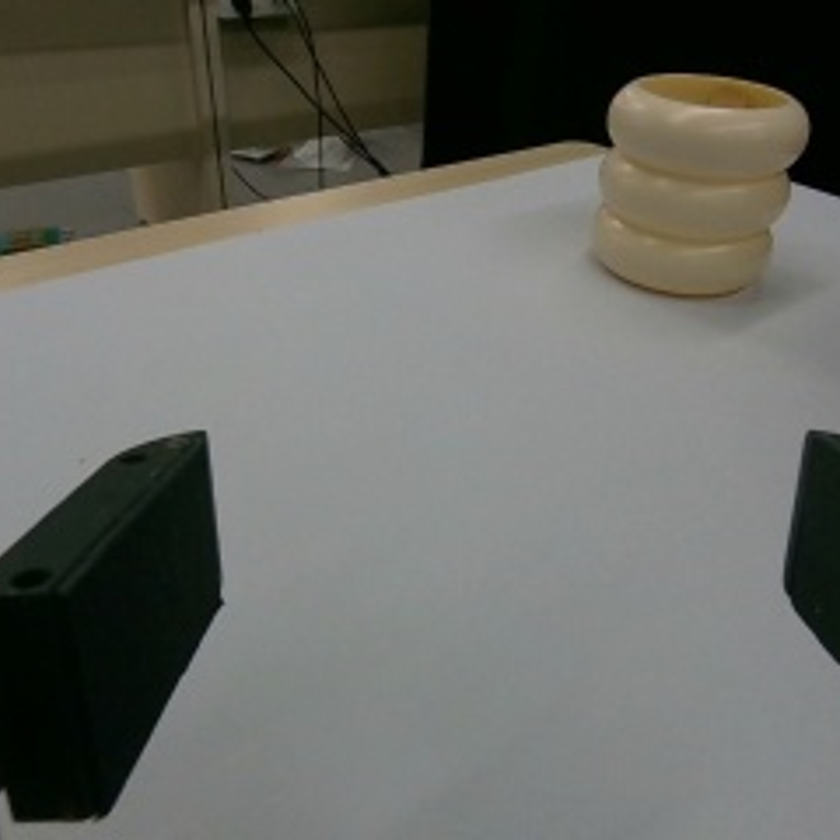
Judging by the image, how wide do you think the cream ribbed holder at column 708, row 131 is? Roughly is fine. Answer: about 10 cm
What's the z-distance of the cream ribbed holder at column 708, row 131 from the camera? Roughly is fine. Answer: about 37 cm
